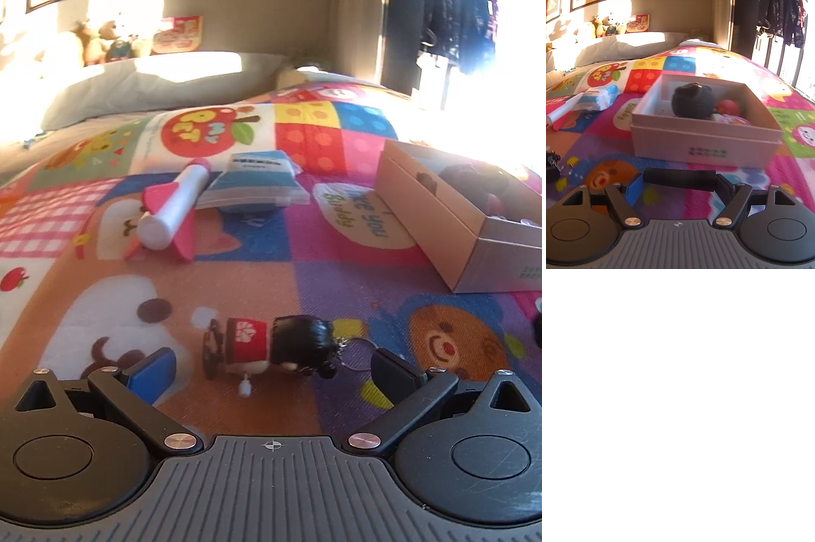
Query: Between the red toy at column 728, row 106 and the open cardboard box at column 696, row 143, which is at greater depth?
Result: the red toy
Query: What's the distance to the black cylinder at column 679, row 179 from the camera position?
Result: 5.0 inches
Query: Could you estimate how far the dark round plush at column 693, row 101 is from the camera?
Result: 9.4 inches
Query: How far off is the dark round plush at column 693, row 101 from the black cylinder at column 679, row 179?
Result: 5.7 inches
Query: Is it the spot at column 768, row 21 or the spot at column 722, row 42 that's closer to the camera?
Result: the spot at column 722, row 42
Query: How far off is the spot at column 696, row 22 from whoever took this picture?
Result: 48.8 inches
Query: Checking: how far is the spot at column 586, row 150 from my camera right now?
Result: 8.4 inches
